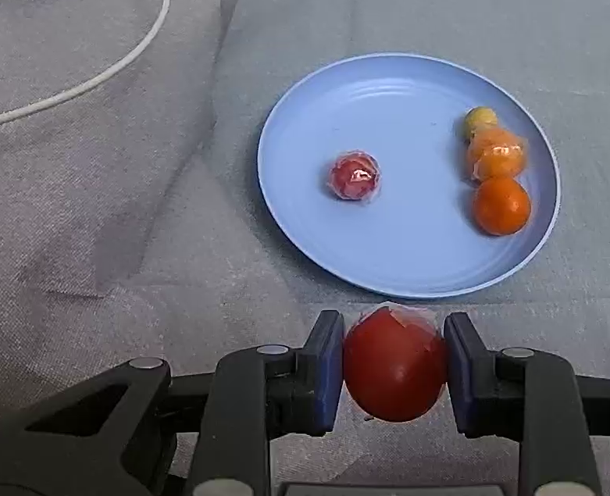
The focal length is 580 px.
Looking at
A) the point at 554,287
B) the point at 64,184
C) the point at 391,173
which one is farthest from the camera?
the point at 391,173

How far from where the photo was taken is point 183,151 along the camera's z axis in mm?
320

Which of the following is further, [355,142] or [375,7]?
[375,7]

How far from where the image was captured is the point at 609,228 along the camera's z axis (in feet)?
1.203

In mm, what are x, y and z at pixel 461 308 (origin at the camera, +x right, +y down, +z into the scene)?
(93, 37, 342)

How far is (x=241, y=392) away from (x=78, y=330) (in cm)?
16.6

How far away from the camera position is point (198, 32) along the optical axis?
32.9 centimetres

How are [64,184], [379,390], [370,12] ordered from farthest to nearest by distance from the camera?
1. [370,12]
2. [64,184]
3. [379,390]

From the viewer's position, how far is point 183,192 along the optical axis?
1.153ft

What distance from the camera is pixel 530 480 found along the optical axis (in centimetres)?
6.4

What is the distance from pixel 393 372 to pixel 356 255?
22.8cm

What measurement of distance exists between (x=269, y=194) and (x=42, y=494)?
0.300 metres

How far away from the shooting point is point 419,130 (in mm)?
404

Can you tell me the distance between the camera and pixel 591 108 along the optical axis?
0.424 meters

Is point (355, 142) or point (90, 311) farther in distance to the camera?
point (355, 142)

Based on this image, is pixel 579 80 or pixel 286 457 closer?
pixel 286 457

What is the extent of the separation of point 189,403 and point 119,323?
0.161m

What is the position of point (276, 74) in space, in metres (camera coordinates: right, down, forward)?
(-0.024, -0.134, 0.440)

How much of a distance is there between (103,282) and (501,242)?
0.243 meters

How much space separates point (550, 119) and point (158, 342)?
1.105ft

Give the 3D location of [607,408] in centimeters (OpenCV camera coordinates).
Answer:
(5.2, 3.0, 9.0)

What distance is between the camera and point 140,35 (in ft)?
0.947

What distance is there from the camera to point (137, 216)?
27.7 centimetres
